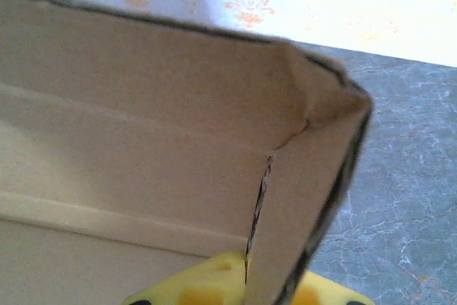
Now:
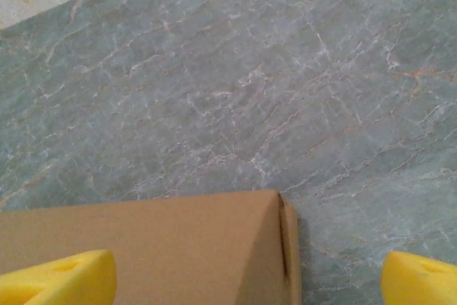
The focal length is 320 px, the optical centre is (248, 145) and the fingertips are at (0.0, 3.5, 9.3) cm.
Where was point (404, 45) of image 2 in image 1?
[420, 245]
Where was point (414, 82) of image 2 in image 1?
[419, 288]
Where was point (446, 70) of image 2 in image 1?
[449, 291]
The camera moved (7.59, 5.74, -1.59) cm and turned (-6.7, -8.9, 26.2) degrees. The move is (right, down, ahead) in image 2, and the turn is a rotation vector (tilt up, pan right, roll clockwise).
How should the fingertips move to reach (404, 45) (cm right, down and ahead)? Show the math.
Same point in image 1: (420, 245)
Lens distortion: small
Corrected for the turn = (420, 245) rotated by (6.7, 8.9, -26.2) degrees = (507, 110)
Parallax in x = 507 - 404 = 103 px
Pixels from centre = 507 - 248 = 259 px
Depth = (focal length * move right - pixels from centre * move ahead) / parallax = (320 * 7.59 - 259 * (-1.59)) / 103 = (2428.8 - (-411.81)) / 103 = 2840.61 / 103 = 27.6 cm
Right of the camera ~ 13.6 cm
Down from the camera ~ -8.7 cm
From the fingertips = (right, down, depth) - fingertips = (13.6, -8.7, 27.6) - (0.0, 3.5, 9.3) = (13.6, -12.2, 18.3) cm
Would the fingertips close on that exact spot? no
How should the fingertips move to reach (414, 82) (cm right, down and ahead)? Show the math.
Same point in image 1: (419, 288)
Lens distortion: small
Corrected for the turn = (419, 288) rotated by (6.7, 8.9, -26.2) degrees = (524, 152)
Parallax in x = 524 - 414 = 110 px
Pixels from centre = 524 - 248 = 276 px
Depth = (focal length * move right - pixels from centre * move ahead) / parallax = (320 * 7.59 - 276 * (-1.59)) / 110 = (2428.8 - (-438.84)) / 110 = 2867.64 / 110 = 26.1 cm
Right of the camera ~ 13.7 cm
Down from the camera ~ -5.2 cm
From the fingertips = (right, down, depth) - fingertips = (13.7, -5.2, 26.1) - (0.0, 3.5, 9.3) = (13.7, -8.7, 16.8) cm
Would the fingertips close on that exact spot? no
